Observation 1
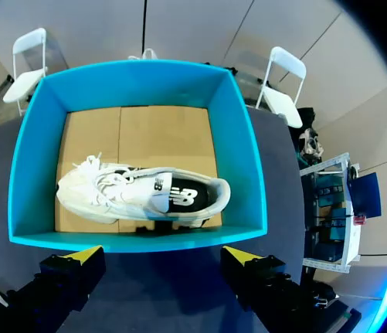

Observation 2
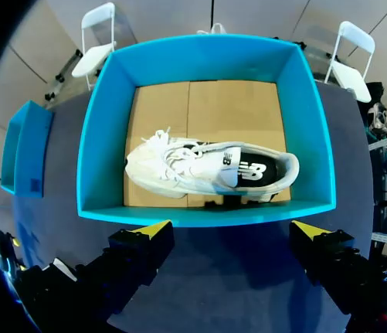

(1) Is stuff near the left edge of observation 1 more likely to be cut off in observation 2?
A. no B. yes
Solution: A.
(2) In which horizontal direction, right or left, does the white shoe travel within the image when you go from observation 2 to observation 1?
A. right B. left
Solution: B.
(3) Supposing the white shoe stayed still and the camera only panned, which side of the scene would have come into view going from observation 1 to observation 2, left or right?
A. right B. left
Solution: B.
